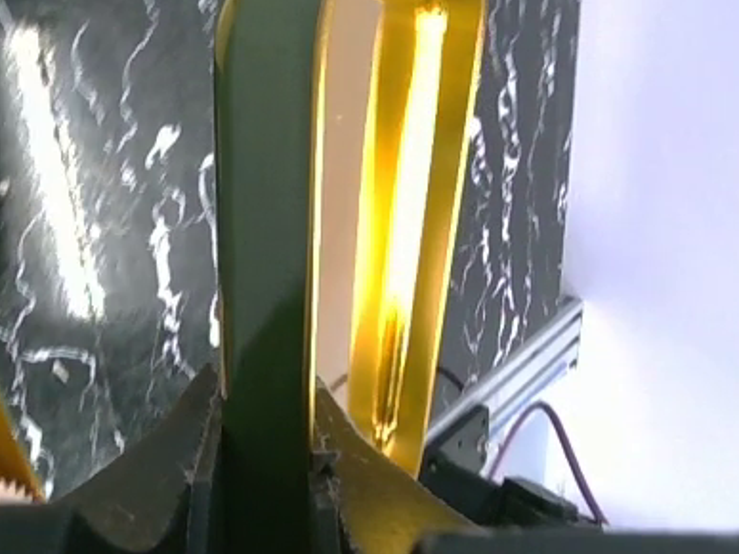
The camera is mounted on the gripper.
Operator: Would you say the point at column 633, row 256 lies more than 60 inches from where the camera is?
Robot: No.
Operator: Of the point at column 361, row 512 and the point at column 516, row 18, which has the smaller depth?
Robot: the point at column 361, row 512
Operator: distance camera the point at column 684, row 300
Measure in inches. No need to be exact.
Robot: It's about 30 inches away.
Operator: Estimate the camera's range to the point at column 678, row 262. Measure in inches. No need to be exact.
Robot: About 30 inches.
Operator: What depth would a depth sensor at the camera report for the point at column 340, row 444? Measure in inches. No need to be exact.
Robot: Approximately 4 inches.
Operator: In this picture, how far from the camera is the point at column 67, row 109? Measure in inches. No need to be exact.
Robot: Depth: 12 inches.
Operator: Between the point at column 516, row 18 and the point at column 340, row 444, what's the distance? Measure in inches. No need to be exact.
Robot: approx 21 inches
